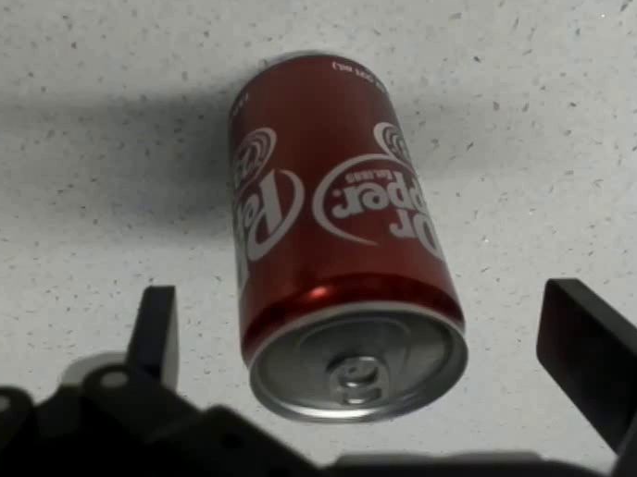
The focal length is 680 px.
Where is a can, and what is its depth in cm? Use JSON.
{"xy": [351, 318], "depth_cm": 15.5}
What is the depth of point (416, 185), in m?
0.191
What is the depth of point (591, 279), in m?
0.313
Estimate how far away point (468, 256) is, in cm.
29.7
